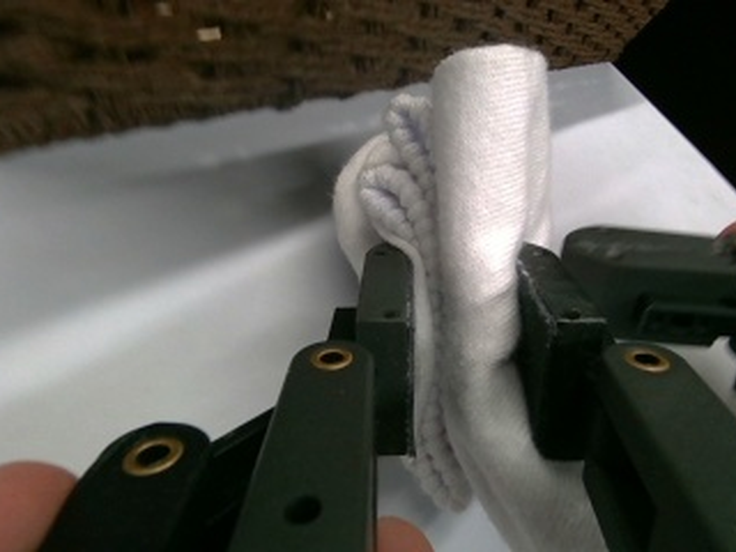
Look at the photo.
Estimate the distance from the camera to the spot at pixel column 19, row 224.
a: 10.5 cm b: 18.2 cm
Answer: a
In terms of distance to the camera, which is greater: the spot at pixel column 67, row 435 or the spot at pixel column 307, row 267?
a: the spot at pixel column 307, row 267 b: the spot at pixel column 67, row 435
Answer: a
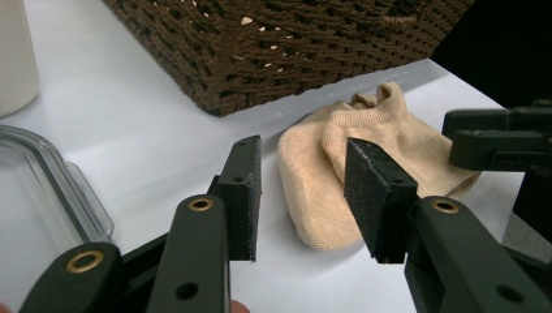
Estimate the distance from the camera to the spot at pixel column 406, row 50.
a: 32.7 cm b: 11.8 cm c: 7.1 cm d: 19.6 cm
Answer: a
In terms of distance to the camera, which is greater: the spot at pixel column 132, row 65 or the spot at pixel column 18, row 39?
a: the spot at pixel column 18, row 39 b: the spot at pixel column 132, row 65
Answer: b
